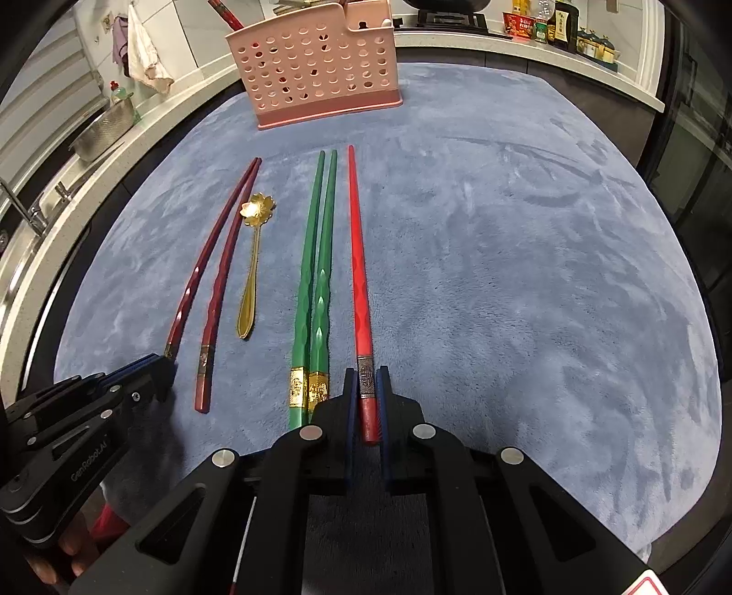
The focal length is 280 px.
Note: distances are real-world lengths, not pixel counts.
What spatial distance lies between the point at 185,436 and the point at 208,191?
23.2cm

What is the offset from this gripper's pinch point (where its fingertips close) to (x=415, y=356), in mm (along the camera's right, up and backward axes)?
(21, 13, -3)

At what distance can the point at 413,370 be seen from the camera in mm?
130

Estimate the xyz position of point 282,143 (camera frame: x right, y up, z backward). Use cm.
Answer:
(-9.2, 17.9, -26.1)

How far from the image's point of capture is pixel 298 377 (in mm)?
131

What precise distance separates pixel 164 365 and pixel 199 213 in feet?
0.518

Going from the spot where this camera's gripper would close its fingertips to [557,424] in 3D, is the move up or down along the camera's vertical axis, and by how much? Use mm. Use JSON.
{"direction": "down", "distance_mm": 18}

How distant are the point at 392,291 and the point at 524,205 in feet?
0.387

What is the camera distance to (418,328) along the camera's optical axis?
5.48 inches

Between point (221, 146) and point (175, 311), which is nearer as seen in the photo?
point (175, 311)

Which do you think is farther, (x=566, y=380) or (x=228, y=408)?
(x=228, y=408)

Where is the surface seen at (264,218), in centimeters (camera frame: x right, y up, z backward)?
(-7.7, 6.7, -19.6)

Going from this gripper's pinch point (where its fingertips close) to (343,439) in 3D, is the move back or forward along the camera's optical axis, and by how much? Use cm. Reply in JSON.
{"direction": "back", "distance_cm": 5.3}

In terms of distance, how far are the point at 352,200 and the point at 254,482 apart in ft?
0.588

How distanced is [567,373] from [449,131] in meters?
0.235

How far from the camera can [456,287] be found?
0.147 meters

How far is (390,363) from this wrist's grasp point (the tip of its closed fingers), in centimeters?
1.4

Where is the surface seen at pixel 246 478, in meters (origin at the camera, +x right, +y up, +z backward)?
(-0.033, -0.046, -0.061)

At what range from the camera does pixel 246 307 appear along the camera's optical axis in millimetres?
160

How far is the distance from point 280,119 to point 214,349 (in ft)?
0.957

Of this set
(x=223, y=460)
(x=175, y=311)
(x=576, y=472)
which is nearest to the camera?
(x=223, y=460)

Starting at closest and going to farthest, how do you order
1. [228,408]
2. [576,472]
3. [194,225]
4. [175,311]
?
[576,472]
[228,408]
[175,311]
[194,225]

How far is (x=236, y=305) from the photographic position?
0.538ft

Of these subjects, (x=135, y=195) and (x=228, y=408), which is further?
(x=135, y=195)

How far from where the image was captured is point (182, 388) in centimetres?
14.2

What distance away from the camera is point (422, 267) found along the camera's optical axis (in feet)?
0.512

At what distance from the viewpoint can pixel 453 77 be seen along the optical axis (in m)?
0.325
